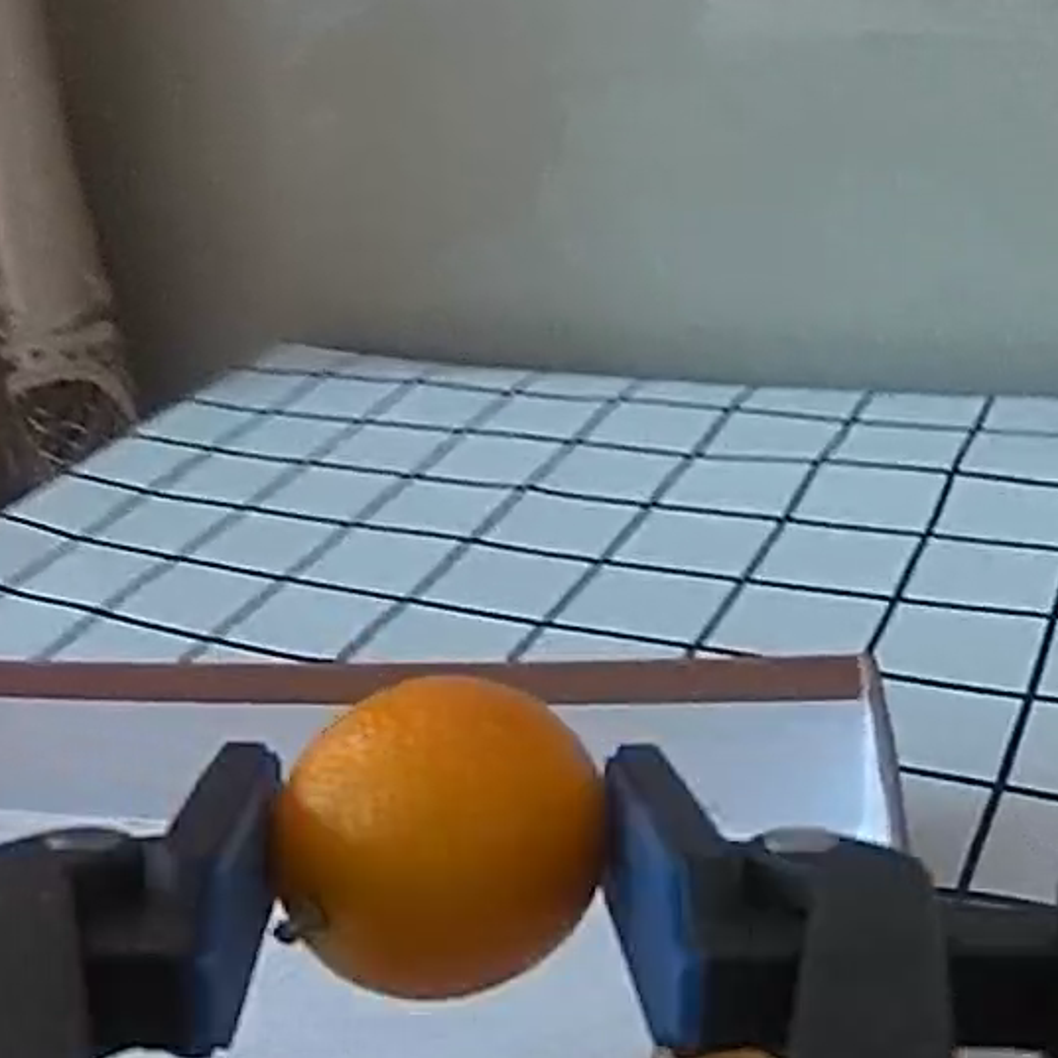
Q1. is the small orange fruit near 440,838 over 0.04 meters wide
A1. No

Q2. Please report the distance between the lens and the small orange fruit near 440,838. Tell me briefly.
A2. About 0.120 meters from the camera.

